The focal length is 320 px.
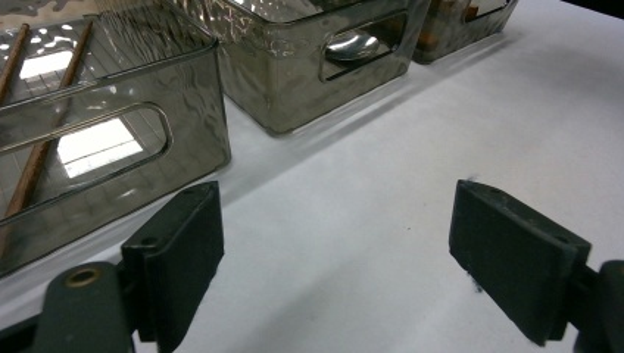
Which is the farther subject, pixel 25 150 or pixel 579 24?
pixel 579 24

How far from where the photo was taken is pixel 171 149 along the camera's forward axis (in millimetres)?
158

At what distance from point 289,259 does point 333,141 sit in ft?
0.301

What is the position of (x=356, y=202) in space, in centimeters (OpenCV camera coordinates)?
(2.6, 1.5, 18.5)

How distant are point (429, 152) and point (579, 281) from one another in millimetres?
160

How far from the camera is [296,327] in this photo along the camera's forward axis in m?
0.137

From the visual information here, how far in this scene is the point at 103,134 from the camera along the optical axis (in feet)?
0.671

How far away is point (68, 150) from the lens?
7.60 inches

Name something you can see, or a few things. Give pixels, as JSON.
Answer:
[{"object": "chopsticks", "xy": [40, 150]}]

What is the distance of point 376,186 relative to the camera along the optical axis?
194 mm

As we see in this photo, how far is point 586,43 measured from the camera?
35.4 cm

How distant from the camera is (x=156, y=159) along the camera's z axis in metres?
0.155

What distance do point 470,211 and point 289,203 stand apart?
0.109m

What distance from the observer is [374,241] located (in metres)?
0.168

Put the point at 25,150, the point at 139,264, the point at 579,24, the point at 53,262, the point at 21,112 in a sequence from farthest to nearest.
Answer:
the point at 579,24, the point at 25,150, the point at 53,262, the point at 21,112, the point at 139,264

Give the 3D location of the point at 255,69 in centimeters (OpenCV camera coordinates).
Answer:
(-3.3, -6.3, 18.9)

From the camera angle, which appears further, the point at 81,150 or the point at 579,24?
the point at 579,24

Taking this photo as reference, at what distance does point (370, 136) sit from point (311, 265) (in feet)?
0.351
